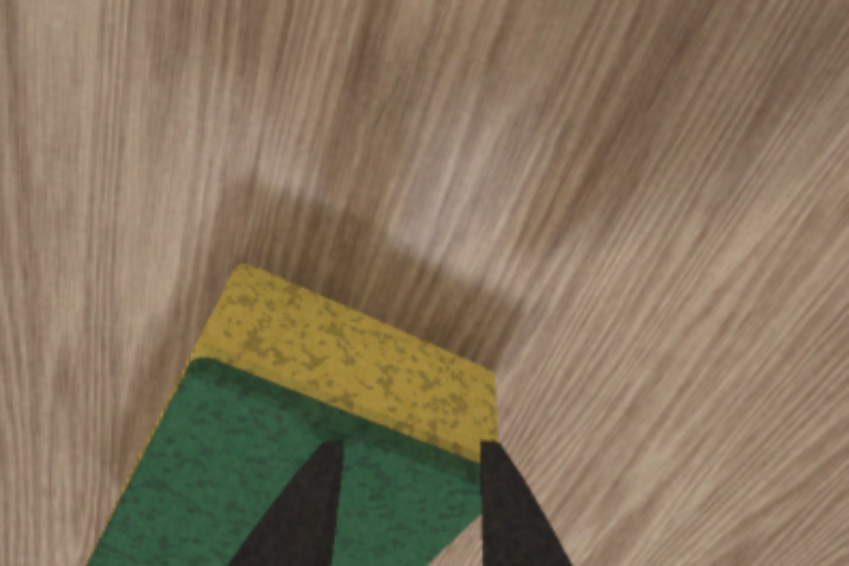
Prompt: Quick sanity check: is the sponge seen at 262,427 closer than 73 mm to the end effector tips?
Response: yes

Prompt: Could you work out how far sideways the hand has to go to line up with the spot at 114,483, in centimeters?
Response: Approximately 9.8 cm to the left.

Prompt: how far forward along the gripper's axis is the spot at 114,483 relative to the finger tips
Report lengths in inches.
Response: 1.5 in from the fingertips.

